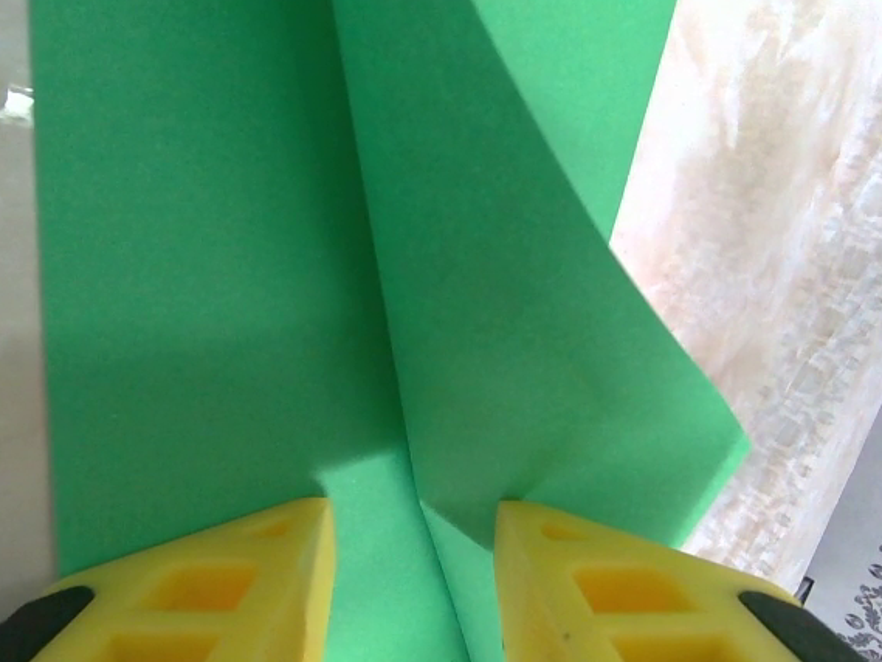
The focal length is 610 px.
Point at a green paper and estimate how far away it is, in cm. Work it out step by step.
Location: (222, 362)
Edge pixels: (43, 306), (632, 285)
Apparent size = sqrt((632 - 43)**2 + (306 - 285)**2) = 589 px
Physical size ~ 6.9 cm
Distance from the camera = focal length * physical size / apparent size = 610 * 6.9 / 589 = 7.1 cm
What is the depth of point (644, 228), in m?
0.130
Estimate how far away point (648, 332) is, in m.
0.083
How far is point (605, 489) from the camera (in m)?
0.091
